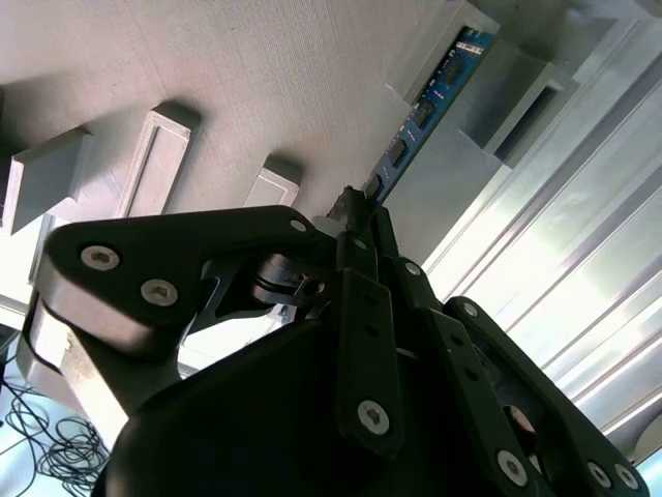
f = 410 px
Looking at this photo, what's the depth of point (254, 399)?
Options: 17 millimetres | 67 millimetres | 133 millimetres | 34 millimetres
67 millimetres
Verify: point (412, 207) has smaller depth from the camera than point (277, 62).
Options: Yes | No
No
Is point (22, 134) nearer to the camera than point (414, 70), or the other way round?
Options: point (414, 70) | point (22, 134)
point (414, 70)
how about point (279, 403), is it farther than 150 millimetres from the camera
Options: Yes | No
No
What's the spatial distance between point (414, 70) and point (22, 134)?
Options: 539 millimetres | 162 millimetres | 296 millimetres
162 millimetres
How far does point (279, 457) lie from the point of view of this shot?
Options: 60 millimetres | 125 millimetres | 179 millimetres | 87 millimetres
60 millimetres
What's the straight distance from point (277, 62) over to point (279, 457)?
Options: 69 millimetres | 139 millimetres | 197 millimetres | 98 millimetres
139 millimetres
